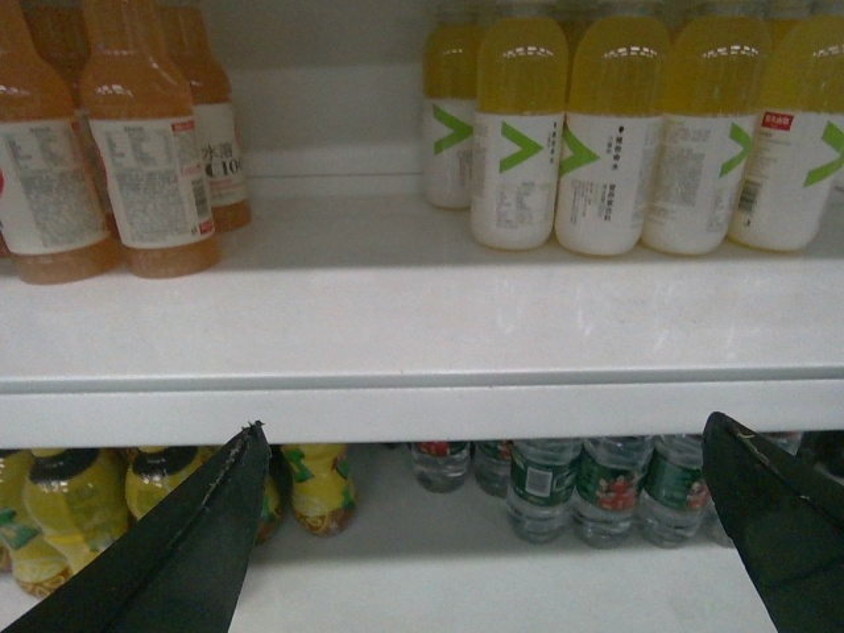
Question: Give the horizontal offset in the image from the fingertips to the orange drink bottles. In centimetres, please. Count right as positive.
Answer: -18.8

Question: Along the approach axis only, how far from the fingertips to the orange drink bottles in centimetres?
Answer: 27.5

